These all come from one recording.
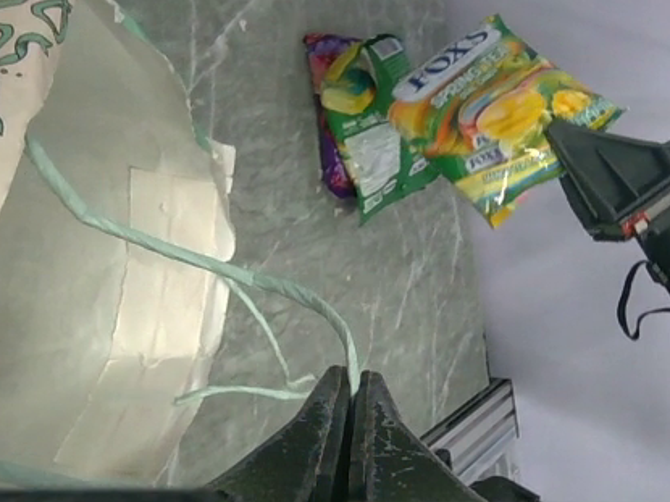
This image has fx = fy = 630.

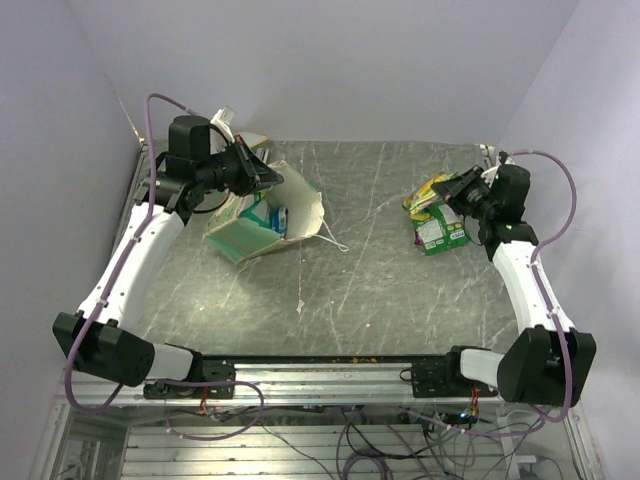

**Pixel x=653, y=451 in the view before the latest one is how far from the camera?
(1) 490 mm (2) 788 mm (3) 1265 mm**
(2) 788 mm

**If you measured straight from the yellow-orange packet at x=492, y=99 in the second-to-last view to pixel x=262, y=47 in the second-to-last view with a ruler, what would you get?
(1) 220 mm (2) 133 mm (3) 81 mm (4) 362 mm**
(1) 220 mm

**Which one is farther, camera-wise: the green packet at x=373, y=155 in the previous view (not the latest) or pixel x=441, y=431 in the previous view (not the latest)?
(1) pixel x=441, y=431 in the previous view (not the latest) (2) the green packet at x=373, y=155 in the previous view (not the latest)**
(1) pixel x=441, y=431 in the previous view (not the latest)

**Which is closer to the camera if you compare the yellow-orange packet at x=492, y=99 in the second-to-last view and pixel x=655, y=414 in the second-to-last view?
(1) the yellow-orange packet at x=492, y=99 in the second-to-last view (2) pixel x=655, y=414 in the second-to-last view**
(1) the yellow-orange packet at x=492, y=99 in the second-to-last view

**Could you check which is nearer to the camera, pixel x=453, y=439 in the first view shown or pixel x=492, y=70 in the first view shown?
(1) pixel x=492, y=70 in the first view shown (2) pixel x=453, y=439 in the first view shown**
(1) pixel x=492, y=70 in the first view shown

